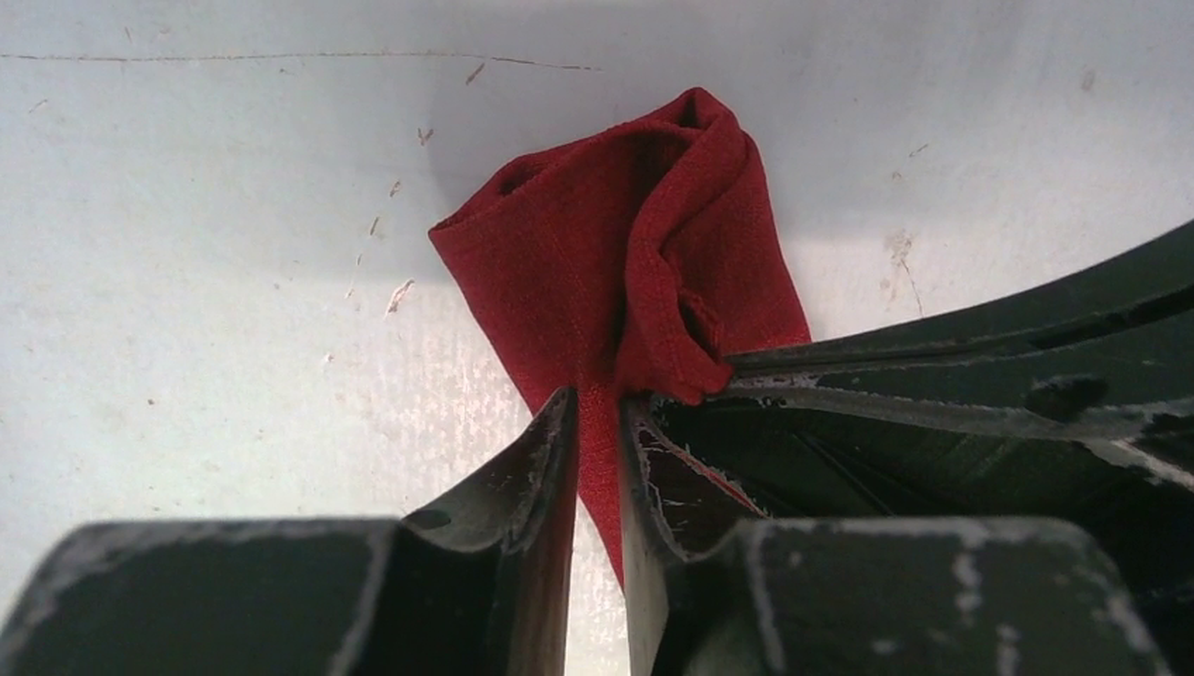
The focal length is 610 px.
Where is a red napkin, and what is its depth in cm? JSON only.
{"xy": [607, 249], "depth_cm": 13.5}
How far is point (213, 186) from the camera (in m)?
0.145
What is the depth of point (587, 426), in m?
0.155
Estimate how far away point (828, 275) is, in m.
0.190
